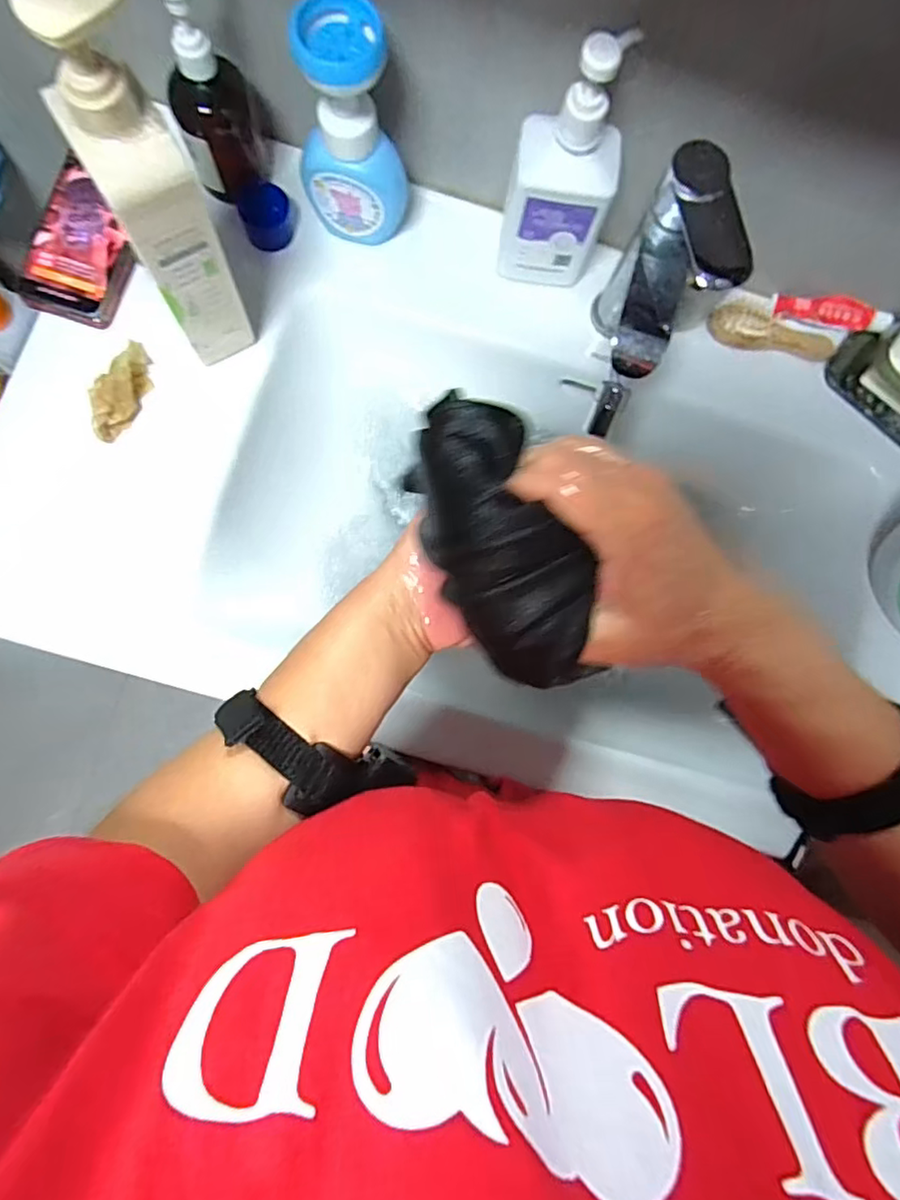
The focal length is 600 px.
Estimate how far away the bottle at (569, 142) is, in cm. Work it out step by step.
Edges: (595, 30), (543, 285)
Physical span parallel to the image plane ≈ 20.5 cm
Span in pixels = sqrt((595 - 543)^2 + (285 - 30)^2) = 260 px
Distance = focal length * physical span / span in pixels = 600 * 20.5 / 260 = 47.3 cm
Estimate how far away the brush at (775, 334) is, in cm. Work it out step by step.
Edges: (706, 324), (835, 346)
Physical span parallel to the image plane ≈ 12.6 cm
Span in pixels = sqrt((835 - 706)^2 + (346 - 324)^2) = 131 px
Distance = focal length * physical span / span in pixels = 600 * 12.6 / 131 = 57.7 cm
